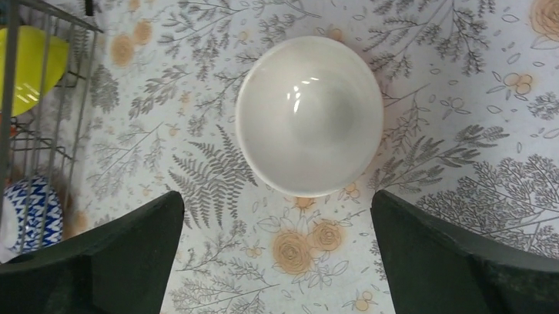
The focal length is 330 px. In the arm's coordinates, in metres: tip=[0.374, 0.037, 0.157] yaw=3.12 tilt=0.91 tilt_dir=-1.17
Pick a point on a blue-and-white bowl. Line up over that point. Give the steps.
Blue-and-white bowl: at (41, 197)
Where the gripper would land: (345, 173)
Error right in the picture ≈ -0.411 m
Error up in the picture ≈ -0.053 m
Picture right, in the arm's axes = (cos(yaw), sin(yaw)) = (cos(3.12), sin(3.12)) = (-1.000, 0.022)
Picture up, in the arm's axes = (-sin(yaw), cos(yaw)) = (-0.022, -1.000)
Move = error right × picture right + error up × picture up = -0.411 × (-1.000, 0.022) + (-0.053) × (-0.022, -1.000) = (0.412, 0.044) m
New position = tip + move = (0.374, 0.037) + (0.412, 0.044) = (0.786, 0.081) m
Distance to move = √(0.412² + 0.044²) = 0.414 m
Lined up before the move (within 0.02 m)? 0.414 ≥ 0.02, so no
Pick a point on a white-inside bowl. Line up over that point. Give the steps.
White-inside bowl: at (308, 114)
Where the gripper would land: (345, 173)
Error right in the picture ≈ -0.048 m
Error up in the picture ≈ 0.046 m
Picture right, in the arm's axes = (cos(yaw), sin(yaw)) = (cos(3.12), sin(3.12)) = (-1.000, 0.022)
Picture up, in the arm's axes = (-sin(yaw), cos(yaw)) = (-0.022, -1.000)
Move = error right × picture right + error up × picture up = -0.048 × (-1.000, 0.022) + 0.046 × (-0.022, -1.000) = (0.047, -0.047) m
New position = tip + move = (0.374, 0.037) + (0.047, -0.047) = (0.421, -0.010) m
Distance to move = √(0.047² + (-0.047)²) = 0.066 m
Lined up before the move (within 0.02 m)? 0.066 ≥ 0.02, so no
